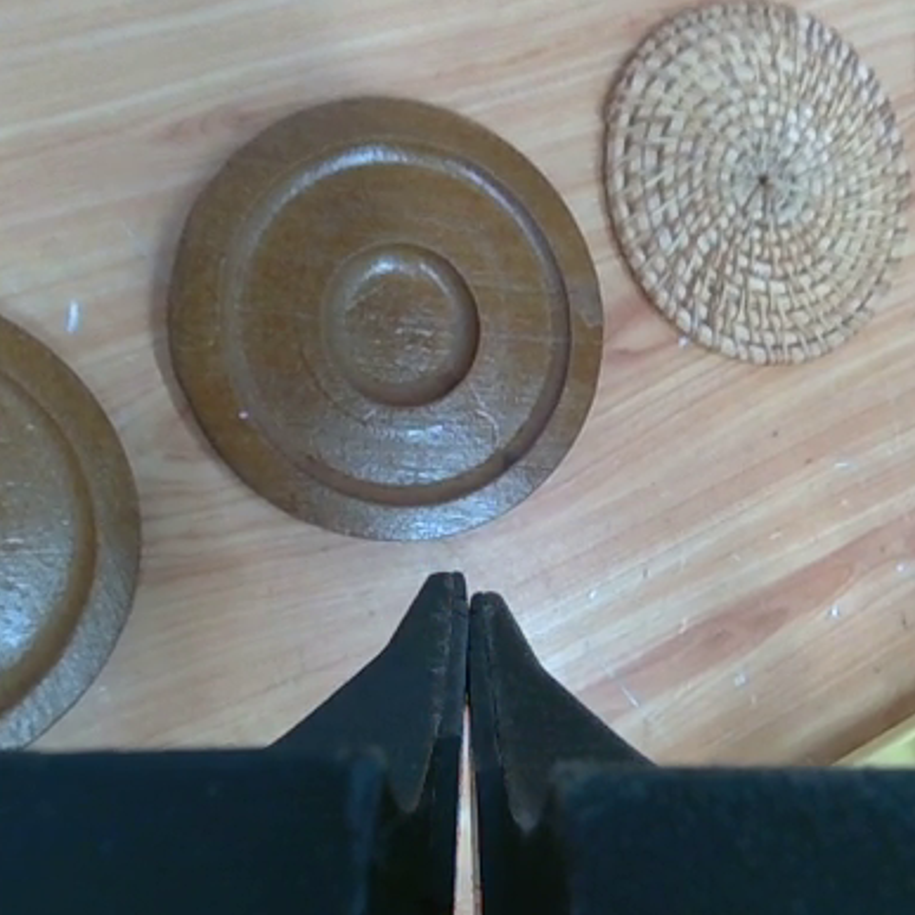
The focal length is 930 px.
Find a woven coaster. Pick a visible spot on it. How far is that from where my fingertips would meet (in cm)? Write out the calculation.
Where the fingertips would meet: at (466, 605), depth ~ 14.9 cm
Woven coaster: at (753, 157), depth ~ 26.8 cm
Forward = object depth - fingertip depth = 26.8 - 14.9 = 11.9 cm
Right of the fingertips ~ 8.3 cm
Down from the fingertips ~ -11.6 cm
Distance = sqrt(forward**2 + right**2 + down**2) = sqrt(11.9**2 + 8.3**2 + (-11.6)**2) = 18.6 cm
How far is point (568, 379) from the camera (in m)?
0.242
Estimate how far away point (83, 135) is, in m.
0.211
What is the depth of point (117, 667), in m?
0.215
